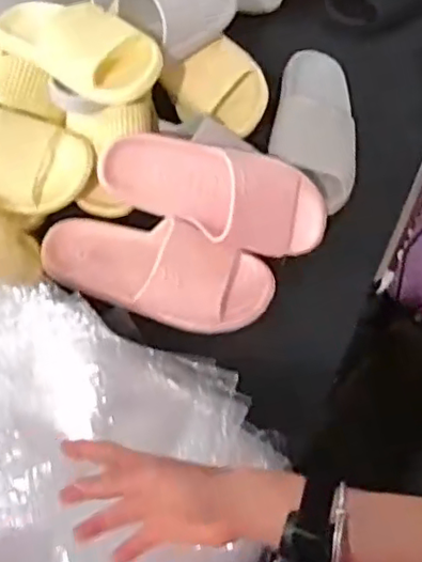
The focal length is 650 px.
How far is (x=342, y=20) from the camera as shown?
94.8 centimetres

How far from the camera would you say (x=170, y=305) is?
706 millimetres

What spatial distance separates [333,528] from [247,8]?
767 millimetres

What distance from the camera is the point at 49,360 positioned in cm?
60.7

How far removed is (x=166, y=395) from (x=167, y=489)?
15.7 cm

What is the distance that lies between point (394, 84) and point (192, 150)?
40.6 cm

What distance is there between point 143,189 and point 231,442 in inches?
11.49

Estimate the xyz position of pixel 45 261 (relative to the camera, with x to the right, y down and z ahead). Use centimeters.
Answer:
(-18.5, -2.5, 72.8)

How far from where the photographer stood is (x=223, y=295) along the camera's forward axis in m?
0.716

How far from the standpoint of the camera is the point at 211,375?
2.064 feet

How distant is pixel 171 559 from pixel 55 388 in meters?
0.176

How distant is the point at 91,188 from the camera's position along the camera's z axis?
0.758 m

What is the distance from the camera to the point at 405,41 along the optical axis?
92.2cm

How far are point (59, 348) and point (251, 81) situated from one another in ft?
1.296

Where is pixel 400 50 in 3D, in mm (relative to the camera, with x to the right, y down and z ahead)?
(283, -344, 926)

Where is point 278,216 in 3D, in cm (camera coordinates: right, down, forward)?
(7.7, -7.6, 73.4)

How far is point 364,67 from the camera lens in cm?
95.1

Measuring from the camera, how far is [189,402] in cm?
61.6
